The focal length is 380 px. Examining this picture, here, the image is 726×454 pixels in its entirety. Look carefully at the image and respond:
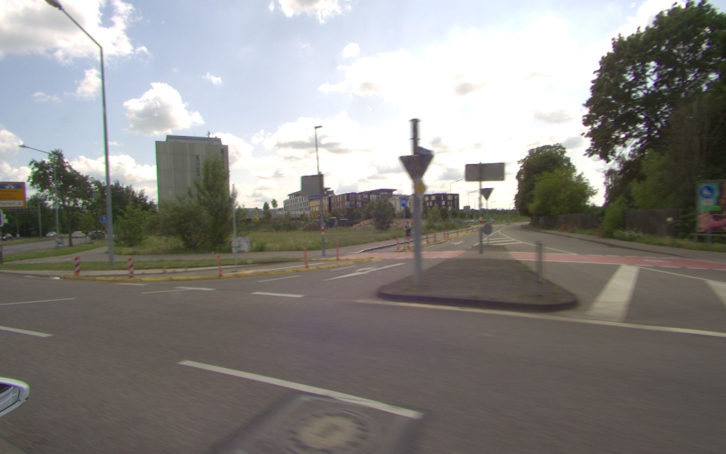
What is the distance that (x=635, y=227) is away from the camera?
2633 cm

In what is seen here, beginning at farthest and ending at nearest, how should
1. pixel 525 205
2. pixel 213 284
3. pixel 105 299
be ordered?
pixel 525 205, pixel 213 284, pixel 105 299

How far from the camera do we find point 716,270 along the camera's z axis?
12042 mm

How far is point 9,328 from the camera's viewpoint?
613 cm

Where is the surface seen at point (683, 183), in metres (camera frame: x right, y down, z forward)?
(18.40, -2.39, 21.76)

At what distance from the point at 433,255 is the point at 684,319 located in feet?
42.3

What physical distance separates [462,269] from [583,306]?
4.57m

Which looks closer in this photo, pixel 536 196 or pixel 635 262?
pixel 635 262

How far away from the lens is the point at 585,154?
128ft

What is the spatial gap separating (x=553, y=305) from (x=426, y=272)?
184 inches

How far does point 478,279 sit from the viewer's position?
31.5ft

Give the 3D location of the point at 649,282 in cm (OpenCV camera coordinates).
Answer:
(743, 138, 978)

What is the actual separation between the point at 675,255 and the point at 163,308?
19.9 metres

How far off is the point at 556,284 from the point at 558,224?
48.2 metres

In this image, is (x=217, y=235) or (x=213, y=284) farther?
(x=217, y=235)

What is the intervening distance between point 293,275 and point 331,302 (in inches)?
188

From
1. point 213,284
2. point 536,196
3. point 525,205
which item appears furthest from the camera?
point 525,205

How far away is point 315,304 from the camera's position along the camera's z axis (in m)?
7.68

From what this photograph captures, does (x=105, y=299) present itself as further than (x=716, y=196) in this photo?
No

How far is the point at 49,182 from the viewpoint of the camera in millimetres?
41982

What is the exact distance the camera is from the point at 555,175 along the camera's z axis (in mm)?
54423

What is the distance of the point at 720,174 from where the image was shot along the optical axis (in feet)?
73.1

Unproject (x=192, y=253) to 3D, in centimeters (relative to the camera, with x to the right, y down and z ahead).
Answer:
(-1094, 163, 2459)
